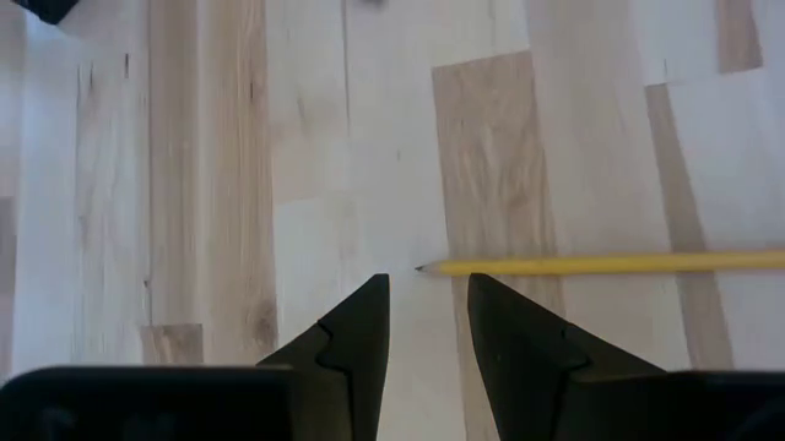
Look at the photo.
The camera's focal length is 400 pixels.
Question: How far ahead, along the approach direction, is the yellow pencil at 601,262 from the gripper fingers? Give it in mm. Digits only.
Answer: 52

Question: am I lined up on the yellow pencil at 601,262 to within 30 mm
Answer: No

